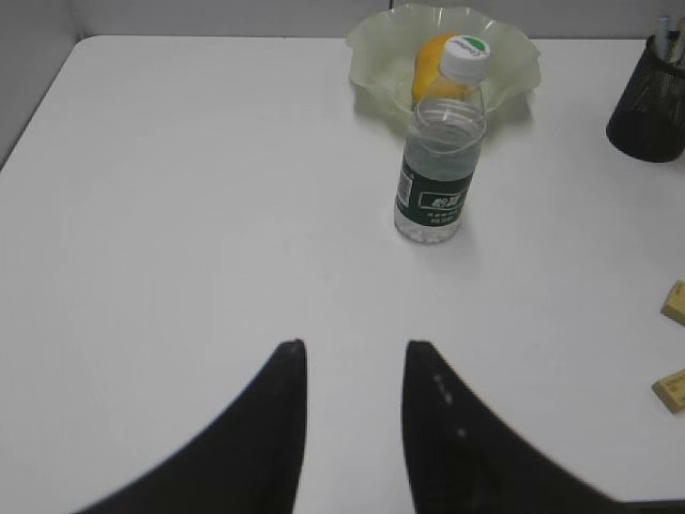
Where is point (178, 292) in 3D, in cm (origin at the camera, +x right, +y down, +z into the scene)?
(-12.9, 4.3, 41.3)

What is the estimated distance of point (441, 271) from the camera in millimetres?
435

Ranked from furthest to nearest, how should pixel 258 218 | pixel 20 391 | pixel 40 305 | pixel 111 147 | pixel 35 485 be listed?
1. pixel 111 147
2. pixel 258 218
3. pixel 40 305
4. pixel 20 391
5. pixel 35 485

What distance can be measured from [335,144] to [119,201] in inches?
8.45

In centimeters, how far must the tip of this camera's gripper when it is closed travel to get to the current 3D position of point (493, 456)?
5.0

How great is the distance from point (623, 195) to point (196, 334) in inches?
16.02

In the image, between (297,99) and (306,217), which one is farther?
(297,99)

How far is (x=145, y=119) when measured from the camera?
56.0cm

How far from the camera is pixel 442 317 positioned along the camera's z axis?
0.405m

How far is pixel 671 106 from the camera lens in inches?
19.71

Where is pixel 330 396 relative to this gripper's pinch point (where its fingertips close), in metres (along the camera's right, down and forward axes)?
(-0.011, 0.073, 0.239)

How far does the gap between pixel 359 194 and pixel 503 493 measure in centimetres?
43.5

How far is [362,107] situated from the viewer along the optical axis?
0.588m

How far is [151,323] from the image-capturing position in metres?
0.394

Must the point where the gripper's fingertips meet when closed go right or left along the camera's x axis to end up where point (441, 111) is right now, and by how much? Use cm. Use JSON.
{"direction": "right", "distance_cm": 6.7}

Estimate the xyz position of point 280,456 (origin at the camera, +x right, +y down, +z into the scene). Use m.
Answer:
(-0.010, 0.035, 0.085)

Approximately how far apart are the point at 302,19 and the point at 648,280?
493 mm

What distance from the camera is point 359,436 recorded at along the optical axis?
34.2 centimetres

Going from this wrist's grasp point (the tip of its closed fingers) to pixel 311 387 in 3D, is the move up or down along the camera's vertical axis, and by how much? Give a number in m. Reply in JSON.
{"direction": "down", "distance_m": 0.068}

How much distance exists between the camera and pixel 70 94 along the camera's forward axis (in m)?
0.584

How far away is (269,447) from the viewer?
0.077 m

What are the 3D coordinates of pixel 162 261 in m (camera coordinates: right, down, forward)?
(-0.148, 0.020, 0.433)

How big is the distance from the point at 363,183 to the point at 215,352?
0.703ft

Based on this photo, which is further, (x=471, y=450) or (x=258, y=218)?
(x=258, y=218)

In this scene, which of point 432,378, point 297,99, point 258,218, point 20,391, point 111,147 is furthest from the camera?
point 297,99

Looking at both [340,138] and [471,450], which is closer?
[471,450]

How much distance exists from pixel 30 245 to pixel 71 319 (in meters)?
0.091
